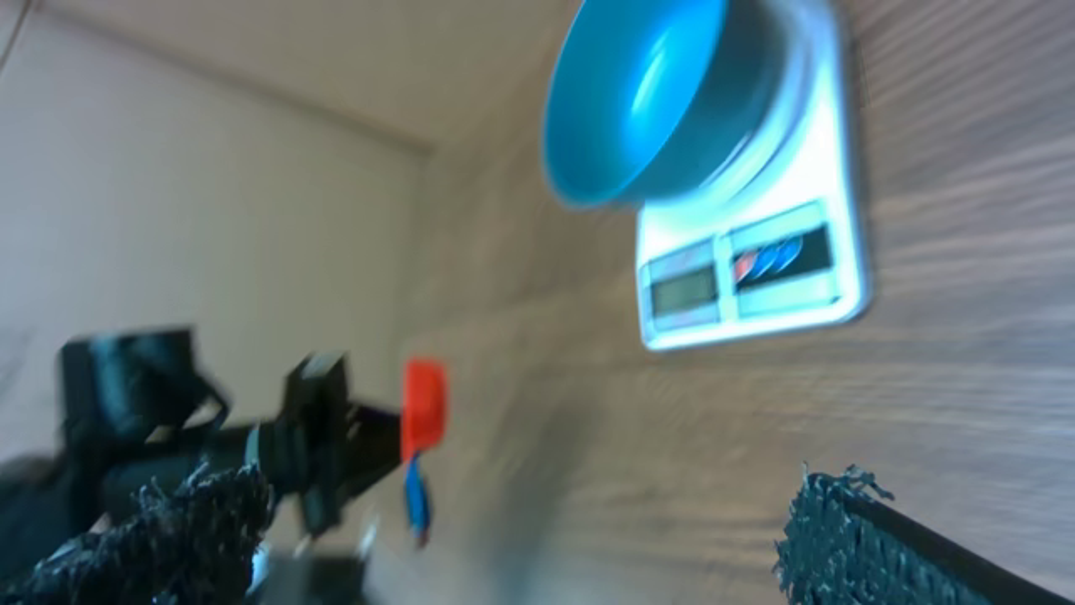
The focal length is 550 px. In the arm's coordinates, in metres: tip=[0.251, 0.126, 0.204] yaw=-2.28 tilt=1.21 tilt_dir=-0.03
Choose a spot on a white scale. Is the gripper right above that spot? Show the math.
White scale: pixel (751, 254)
Spot straight below the gripper: (1042, 515)
Offset right in the image ≈ -0.087 m
Offset up in the image ≈ 0.139 m
Image right, in the arm's axes = (cos(yaw), sin(yaw)) = (cos(-2.28), sin(-2.28)) = (-0.651, -0.759)
Image up, in the arm's axes = (-sin(yaw), cos(yaw)) = (0.759, -0.651)
Move = offset right × image right + offset up × image up = -0.087 × (-0.651, -0.759) + 0.139 × (0.759, -0.651) = (0.162, -0.024) m
Goal = tip + move = (0.251, 0.126) + (0.162, -0.024) = (0.413, 0.102) m
Distance to move = √(0.162² + (-0.024)²) = 0.164 m
Lined up (within 0.02 m)? 0.164 ≥ 0.02, so no
